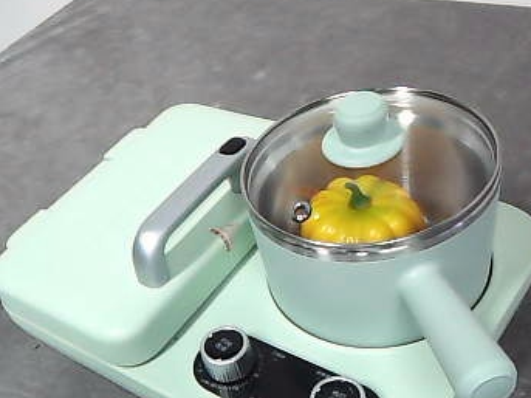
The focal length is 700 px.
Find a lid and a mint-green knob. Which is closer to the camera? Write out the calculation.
Lid: at (418, 140), depth ≈ 45.6 cm
Mint-green knob: at (363, 137), depth ≈ 41.3 cm
Compare the depths: 41.3 < 45.6
Closer: mint-green knob
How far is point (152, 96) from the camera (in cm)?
84.6
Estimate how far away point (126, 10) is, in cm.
103.8
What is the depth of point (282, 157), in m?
0.474
